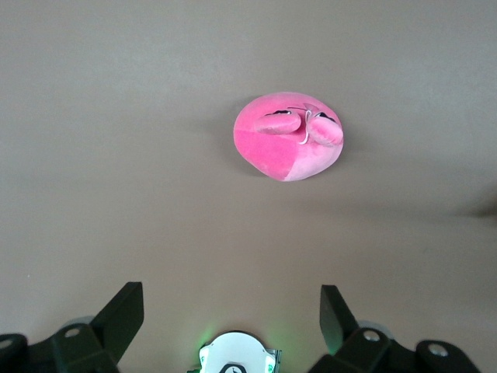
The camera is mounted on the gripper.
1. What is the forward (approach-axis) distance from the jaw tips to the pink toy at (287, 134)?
About 274 mm.
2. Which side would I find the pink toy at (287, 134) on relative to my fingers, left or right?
The answer is right.
